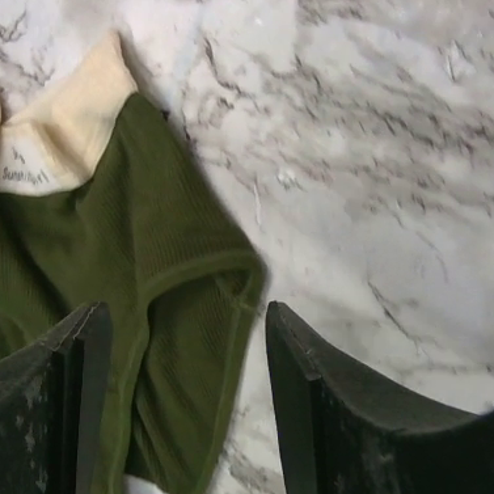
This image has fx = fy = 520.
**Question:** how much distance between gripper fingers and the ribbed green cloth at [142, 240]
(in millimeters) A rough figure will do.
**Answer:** 81

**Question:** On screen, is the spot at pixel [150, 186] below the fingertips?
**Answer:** no

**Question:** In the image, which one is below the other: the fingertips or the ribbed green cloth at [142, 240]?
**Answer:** the fingertips

